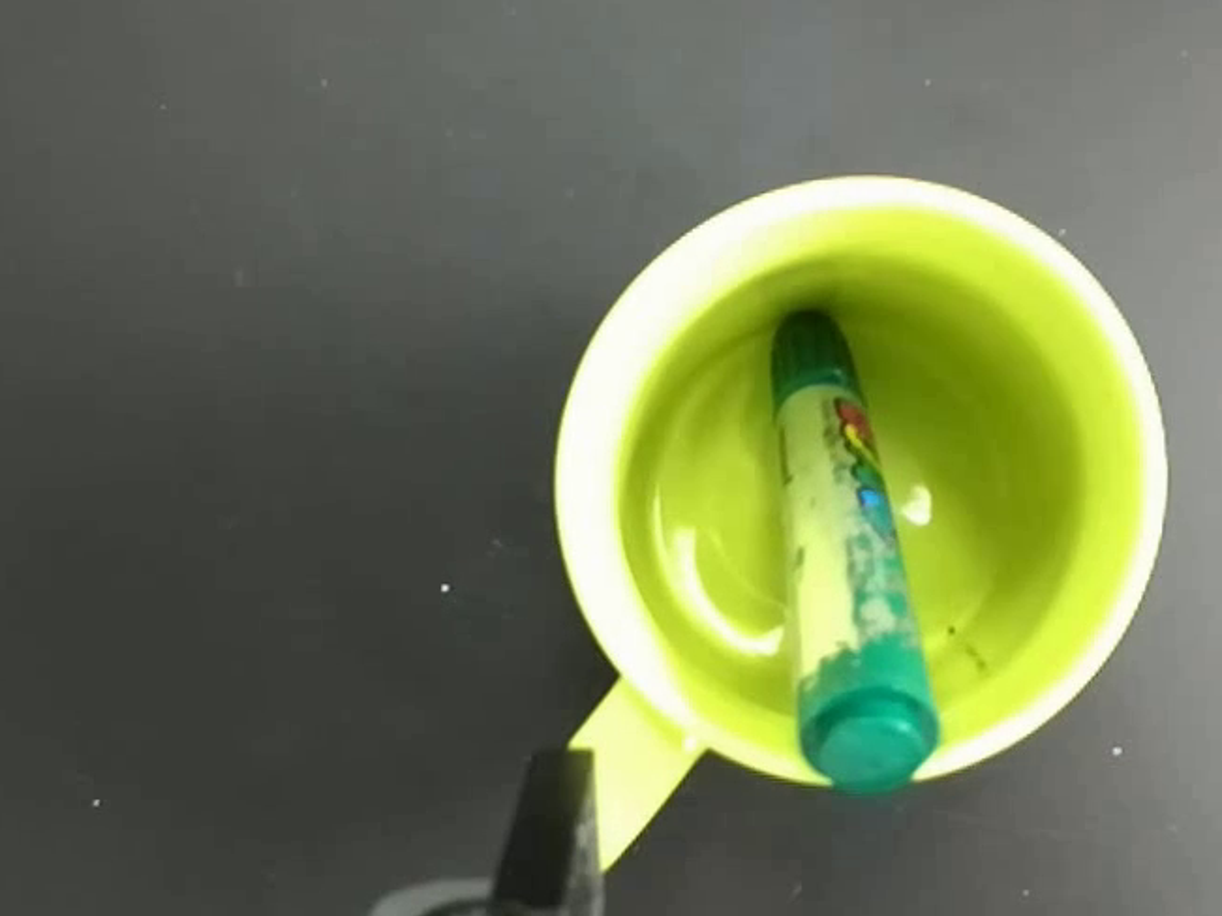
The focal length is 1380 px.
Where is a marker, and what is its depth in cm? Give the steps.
Location: (845, 522)
Opposite edges: (785, 558), (899, 545)
Size in the image = √((899 − 785)² + (558 − 545)²) = 115 px
Physical size ≈ 1.7 cm
Depth = focal length × physical size / size in the image = 1380 × 1.7 / 115 = 20.4 cm
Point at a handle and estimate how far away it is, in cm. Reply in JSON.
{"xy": [642, 759], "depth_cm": 21.0}
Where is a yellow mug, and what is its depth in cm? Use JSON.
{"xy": [1048, 447], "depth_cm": 22.6}
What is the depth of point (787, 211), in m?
0.191
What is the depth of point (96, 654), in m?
0.296
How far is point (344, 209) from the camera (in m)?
0.288
